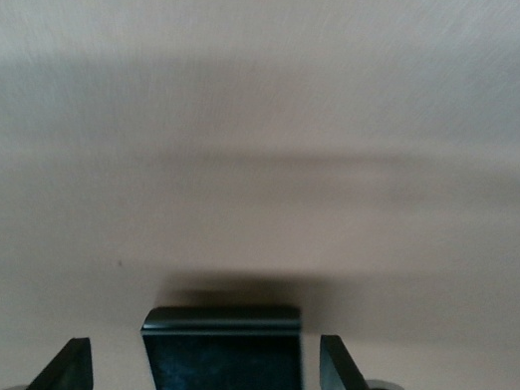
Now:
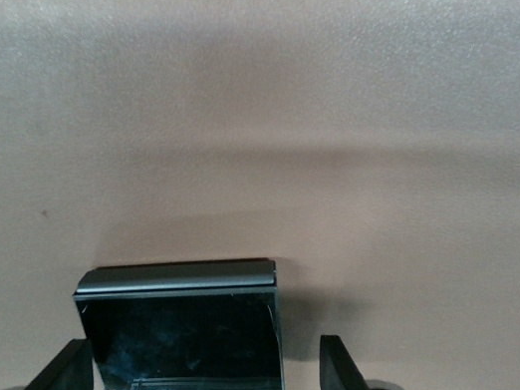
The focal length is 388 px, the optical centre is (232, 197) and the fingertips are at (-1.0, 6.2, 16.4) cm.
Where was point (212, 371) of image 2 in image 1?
out of view
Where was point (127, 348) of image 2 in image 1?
[180, 374]
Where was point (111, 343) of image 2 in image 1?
[167, 369]
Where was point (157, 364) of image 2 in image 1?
[204, 388]
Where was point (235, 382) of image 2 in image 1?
out of view
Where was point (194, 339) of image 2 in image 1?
[234, 369]
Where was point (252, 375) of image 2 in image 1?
out of view
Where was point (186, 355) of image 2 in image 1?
[227, 381]
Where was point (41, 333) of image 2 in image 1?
[109, 355]
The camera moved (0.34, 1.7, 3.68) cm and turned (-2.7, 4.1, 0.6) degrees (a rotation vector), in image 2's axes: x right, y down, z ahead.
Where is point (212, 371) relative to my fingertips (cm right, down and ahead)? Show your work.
Same point in image 1: out of view, so can't triangulate
Depth ≈ 14.6 cm
Right of the camera = (x − centre x) × depth ÷ focal length = (212 − 232) × 14.6 ÷ 388 = -0.8 cm
Down from the camera = (y − centre y) × depth ÷ focal length = (371 − 197) × 14.6 ÷ 388 = 6.5 cm
From the fingertips = (right, down, depth) − fingertips = (-0.8, 6.5, 14.6) − (-1.0, 6.2, 16.4) = (0.2, 0.3, -1.8) cm
Between the fingers? yes
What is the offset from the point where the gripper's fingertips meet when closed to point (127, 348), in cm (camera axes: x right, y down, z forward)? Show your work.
Same point in image 1: (180, 374)
Lens distortion: small
Without the rotation = (180, 374) rotated by (2.7, -4.1, -0.6) degrees = (155, 355)
Shift in x = 155 − 127 = 28 px
Pixels from centre = 155 − 232 = -77 px
Depth = (focal length × move right − pixels from centre × move ahead) ÷ shift = (388 × 0.34 − (-77) × 3.68) ÷ 28 = (131.92 − (-283.36)) ÷ 28 = 415.28 ÷ 28 = 14.8 cm
Right of the camera = (x − centre x) × depth ÷ focal length = (127 − 232) × 14.8 ÷ 388 = -4.0 cm
Down from the camera = (y − centre y) × depth ÷ focal length = (348 − 197) × 14.8 ÷ 388 = 5.8 cm
From the fingertips = (right, down, depth) − fingertips = (-4.0, 5.8, 14.8) − (-1.0, 6.2, 16.4) = (-3.0, -0.4, -1.6) cm
Between the fingers? maybe
